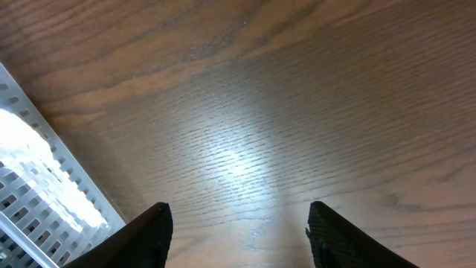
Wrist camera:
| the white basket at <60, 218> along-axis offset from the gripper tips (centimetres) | 9.5 |
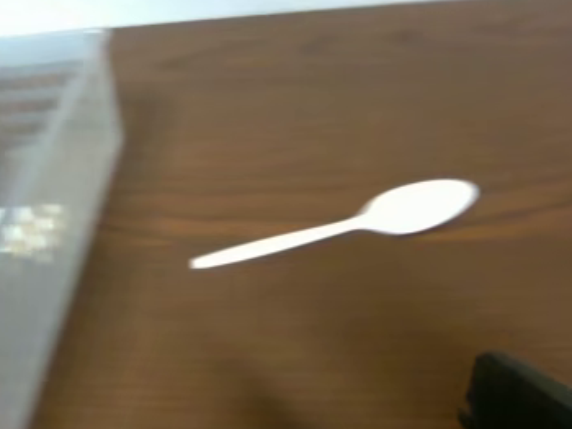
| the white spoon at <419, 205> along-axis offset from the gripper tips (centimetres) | 22.9 |
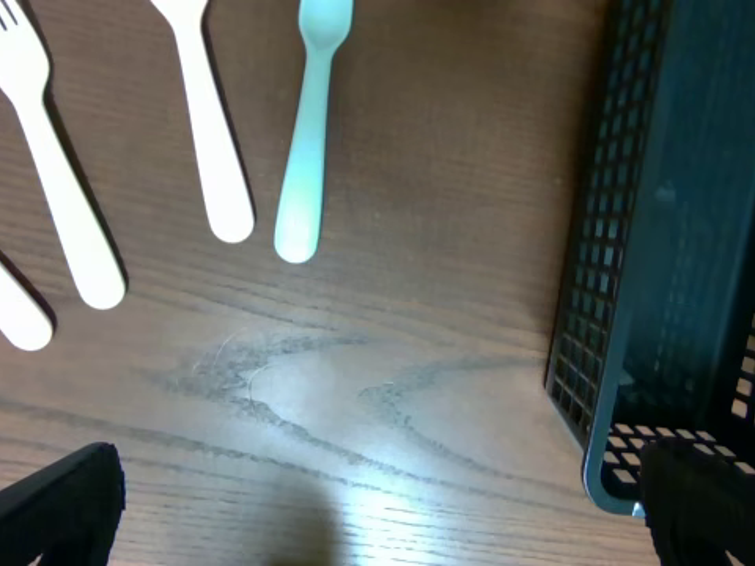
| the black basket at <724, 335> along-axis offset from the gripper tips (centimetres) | 17.9 |
